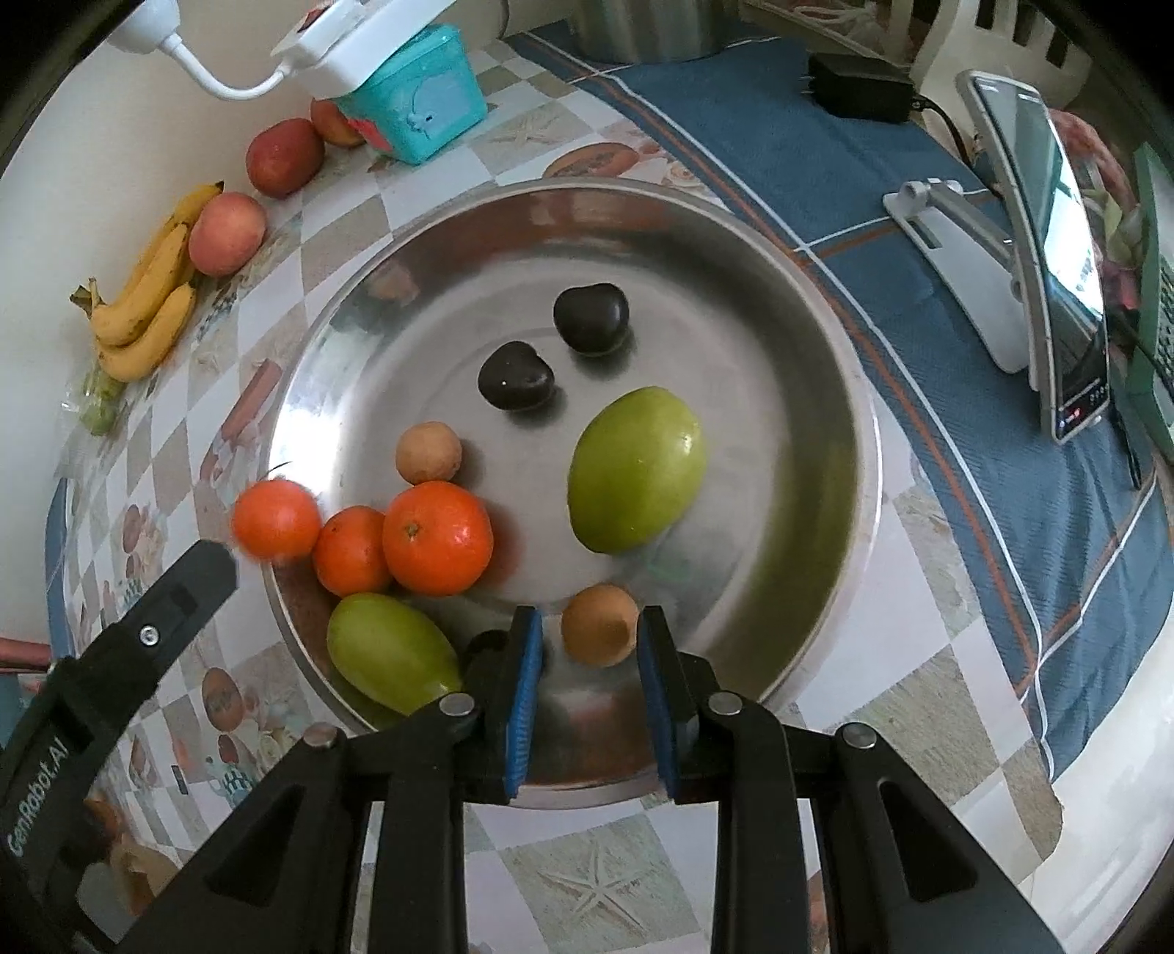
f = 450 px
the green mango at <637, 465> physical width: 49 mm
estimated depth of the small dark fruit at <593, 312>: 151 mm
